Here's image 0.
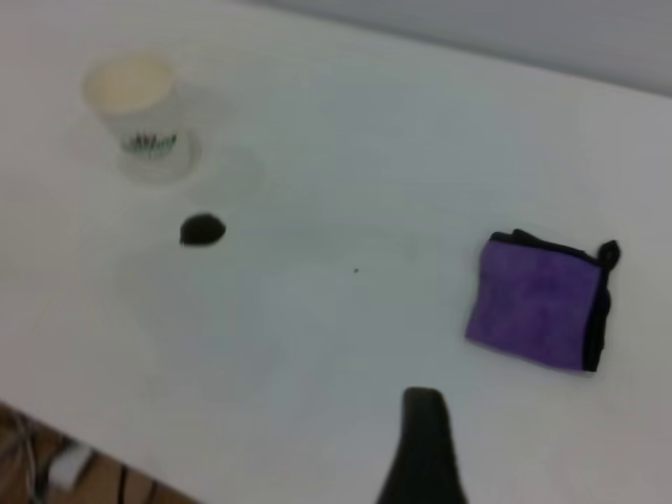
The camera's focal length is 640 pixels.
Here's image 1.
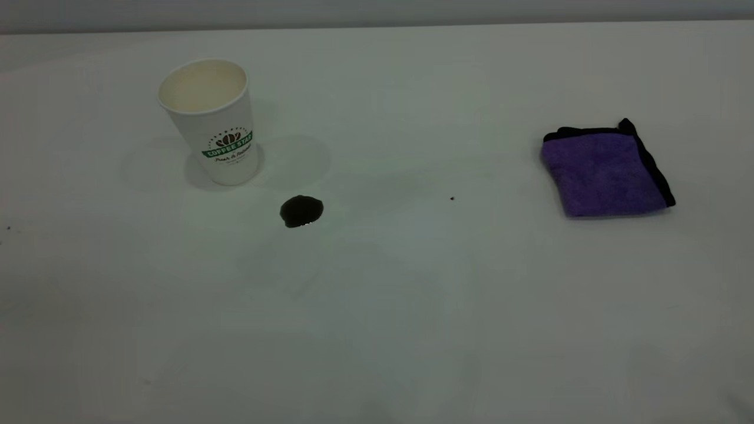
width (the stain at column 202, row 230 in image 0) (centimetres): 4.7
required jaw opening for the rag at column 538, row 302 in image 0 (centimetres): 11.1
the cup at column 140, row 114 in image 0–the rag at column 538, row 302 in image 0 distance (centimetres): 39.6
